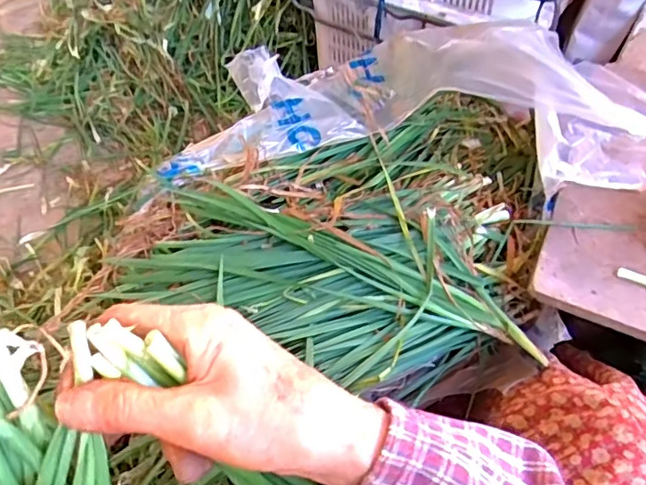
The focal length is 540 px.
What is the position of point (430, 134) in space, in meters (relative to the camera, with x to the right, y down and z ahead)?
(0.162, -0.163, 0.812)

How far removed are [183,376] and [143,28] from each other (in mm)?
1313

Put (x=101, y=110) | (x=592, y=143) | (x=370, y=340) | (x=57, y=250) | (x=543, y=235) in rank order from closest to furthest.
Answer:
1. (x=370, y=340)
2. (x=543, y=235)
3. (x=592, y=143)
4. (x=57, y=250)
5. (x=101, y=110)

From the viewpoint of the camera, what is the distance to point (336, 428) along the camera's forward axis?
0.222 m

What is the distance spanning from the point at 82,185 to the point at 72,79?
322 mm

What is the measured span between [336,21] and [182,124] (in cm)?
43.2

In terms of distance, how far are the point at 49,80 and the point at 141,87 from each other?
0.818 ft

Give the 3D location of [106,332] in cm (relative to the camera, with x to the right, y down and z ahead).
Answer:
(-9.6, 4.0, 24.1)

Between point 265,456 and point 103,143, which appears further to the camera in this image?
point 103,143

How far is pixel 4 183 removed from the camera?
118.1 cm

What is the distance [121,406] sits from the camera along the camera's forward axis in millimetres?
222

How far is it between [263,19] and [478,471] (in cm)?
126.7

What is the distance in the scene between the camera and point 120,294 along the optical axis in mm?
530

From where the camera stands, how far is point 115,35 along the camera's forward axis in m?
1.351

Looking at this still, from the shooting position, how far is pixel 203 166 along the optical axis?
641 mm

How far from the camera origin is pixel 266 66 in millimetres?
687

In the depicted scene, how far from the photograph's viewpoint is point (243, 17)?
4.208 feet

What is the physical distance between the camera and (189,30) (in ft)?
4.399

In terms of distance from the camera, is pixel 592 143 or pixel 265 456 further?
pixel 592 143

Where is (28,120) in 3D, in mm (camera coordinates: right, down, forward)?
(-718, -297, 1324)

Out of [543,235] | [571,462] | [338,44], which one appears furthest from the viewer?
[338,44]

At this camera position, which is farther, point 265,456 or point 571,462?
point 571,462

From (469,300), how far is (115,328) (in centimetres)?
37.3
